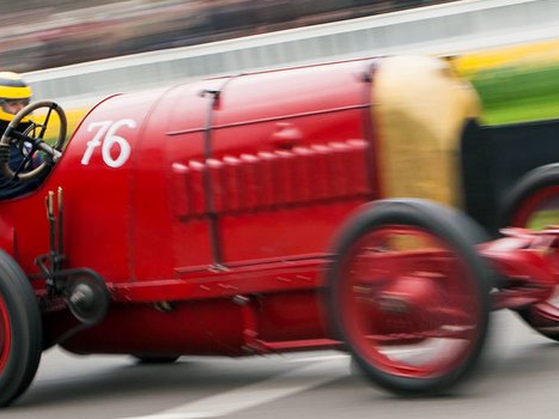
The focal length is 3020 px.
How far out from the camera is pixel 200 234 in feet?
44.4

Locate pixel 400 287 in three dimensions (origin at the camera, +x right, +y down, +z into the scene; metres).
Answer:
(0.48, 0.31, 11.93)

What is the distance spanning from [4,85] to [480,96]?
2276cm

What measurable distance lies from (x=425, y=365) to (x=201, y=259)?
166 centimetres

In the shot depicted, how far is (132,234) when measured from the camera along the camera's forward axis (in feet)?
45.5

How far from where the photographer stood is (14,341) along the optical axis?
1350 centimetres

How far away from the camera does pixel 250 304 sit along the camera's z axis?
13417mm

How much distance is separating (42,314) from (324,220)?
2049mm

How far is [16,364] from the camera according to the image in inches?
534

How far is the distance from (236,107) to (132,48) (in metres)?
36.9

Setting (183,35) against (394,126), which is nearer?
(394,126)

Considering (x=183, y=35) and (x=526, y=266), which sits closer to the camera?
(x=526, y=266)

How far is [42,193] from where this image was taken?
564 inches

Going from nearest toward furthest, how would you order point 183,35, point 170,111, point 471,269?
point 471,269 < point 170,111 < point 183,35

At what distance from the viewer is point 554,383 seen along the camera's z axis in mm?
12153

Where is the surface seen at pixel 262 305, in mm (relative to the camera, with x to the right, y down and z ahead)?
(-74, 428, 13392)

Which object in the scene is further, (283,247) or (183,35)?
(183,35)

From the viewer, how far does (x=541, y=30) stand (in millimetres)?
40017

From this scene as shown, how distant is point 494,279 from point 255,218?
169 cm

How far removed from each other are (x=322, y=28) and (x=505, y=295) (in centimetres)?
3179

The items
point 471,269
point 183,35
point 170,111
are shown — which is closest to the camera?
point 471,269

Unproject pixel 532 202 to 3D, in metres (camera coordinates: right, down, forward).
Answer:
(1.19, -0.03, 14.15)

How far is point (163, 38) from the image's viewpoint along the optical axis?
49.4 meters
